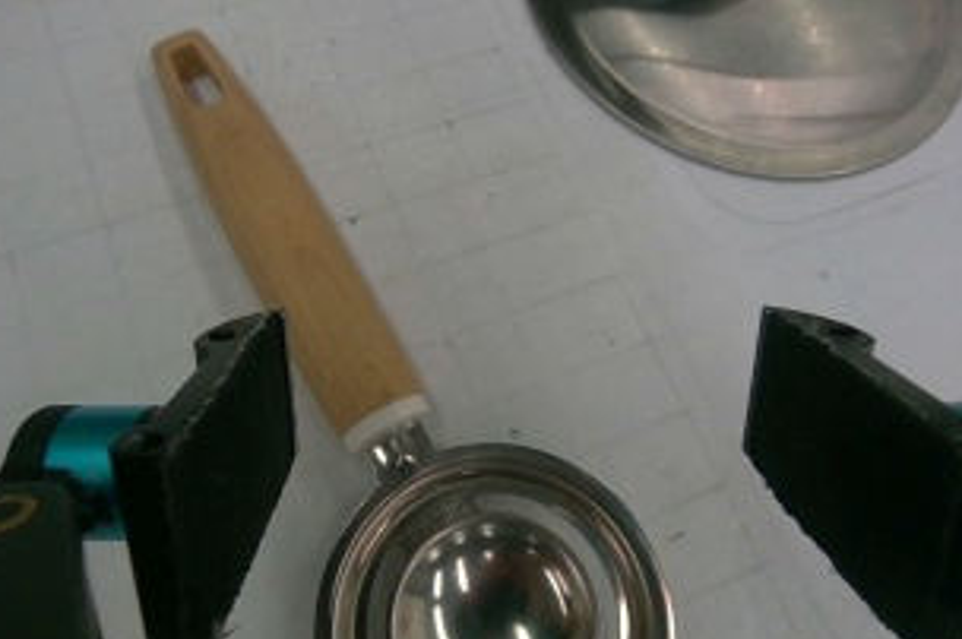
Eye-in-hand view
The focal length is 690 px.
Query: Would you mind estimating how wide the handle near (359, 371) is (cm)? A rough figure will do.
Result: about 2 centimeters
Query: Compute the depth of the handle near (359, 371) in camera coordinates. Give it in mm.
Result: about 148 millimeters
